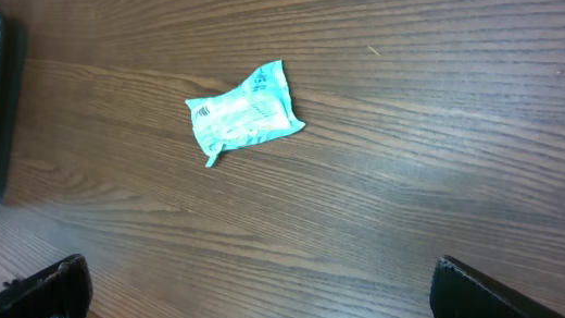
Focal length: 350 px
- Tell me if point (253, 48) is nearer to the camera than 260 millimetres. True or false?
= false
- Find the distance between point (147, 163) and the camera. In mm, please. Leave out the unit.
= 456
- What's the depth to point (517, 284)? In mm, please. Leave out the unit.
= 300
- Point (510, 37) vs point (310, 74): is the first one nearer the camera? True or false?
= true
- Tell me the distance between the camera and point (424, 70). In mm, please. Leave out the unit.
= 328
- How far does point (485, 147) lie from the point of view of this shot? In mm, please. Leave out the unit.
= 309
- How far is point (485, 147) away from point (147, 163)? In mm, please. Leave out the unit.
= 381
